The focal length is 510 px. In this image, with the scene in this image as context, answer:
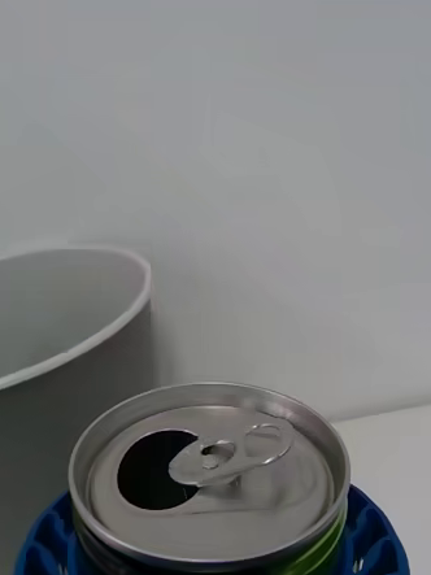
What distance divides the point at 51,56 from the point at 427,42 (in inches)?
10.71

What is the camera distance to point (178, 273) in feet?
1.429

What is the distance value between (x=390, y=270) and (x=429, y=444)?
16.8cm

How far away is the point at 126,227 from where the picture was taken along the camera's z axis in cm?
41.4

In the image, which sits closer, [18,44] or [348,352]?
[18,44]

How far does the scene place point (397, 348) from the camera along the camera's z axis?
49.5cm

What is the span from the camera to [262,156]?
0.404 metres

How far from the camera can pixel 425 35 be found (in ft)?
1.257

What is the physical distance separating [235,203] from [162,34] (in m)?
0.132

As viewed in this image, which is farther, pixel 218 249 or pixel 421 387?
pixel 421 387

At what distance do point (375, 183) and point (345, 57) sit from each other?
0.328 feet

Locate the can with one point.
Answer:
(209, 506)

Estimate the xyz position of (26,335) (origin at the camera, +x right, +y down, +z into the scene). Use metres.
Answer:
(-0.157, 0.040, 0.420)

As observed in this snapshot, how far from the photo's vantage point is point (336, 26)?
1.224 feet

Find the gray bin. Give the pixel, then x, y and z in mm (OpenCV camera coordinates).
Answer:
(18, 415), at (-99, 64, 250)

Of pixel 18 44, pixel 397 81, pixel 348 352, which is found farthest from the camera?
pixel 348 352

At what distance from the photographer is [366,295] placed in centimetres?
46.7

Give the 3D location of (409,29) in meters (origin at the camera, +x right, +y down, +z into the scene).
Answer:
(0.141, -0.187, 0.379)

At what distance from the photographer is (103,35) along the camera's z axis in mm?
357
